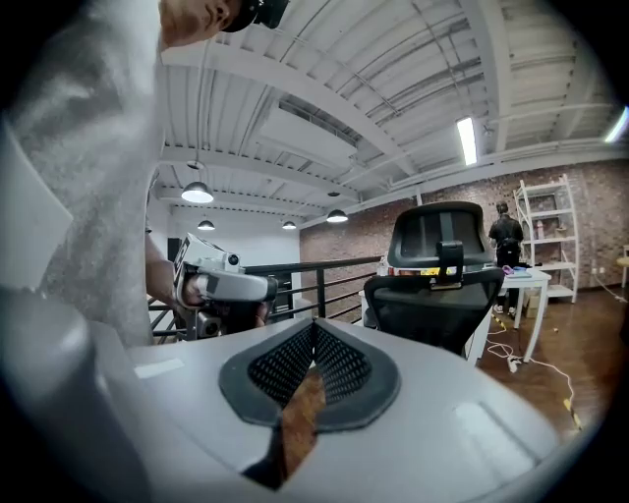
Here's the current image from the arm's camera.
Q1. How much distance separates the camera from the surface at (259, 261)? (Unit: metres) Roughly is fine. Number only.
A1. 5.8

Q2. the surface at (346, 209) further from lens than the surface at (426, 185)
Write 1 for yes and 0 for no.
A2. 1

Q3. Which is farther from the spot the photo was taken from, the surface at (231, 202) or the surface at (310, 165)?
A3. surface at (231, 202)

